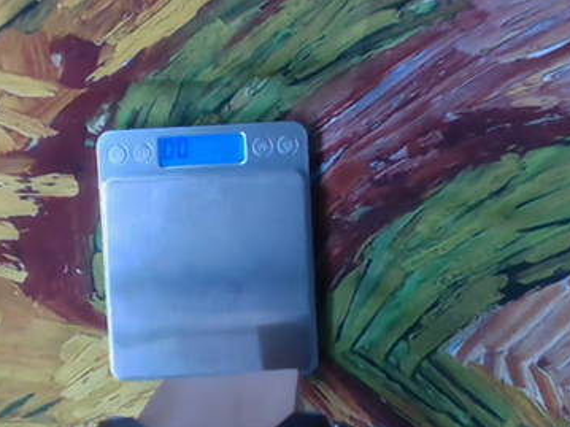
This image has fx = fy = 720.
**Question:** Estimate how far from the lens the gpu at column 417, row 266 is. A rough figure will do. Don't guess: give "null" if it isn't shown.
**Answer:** null

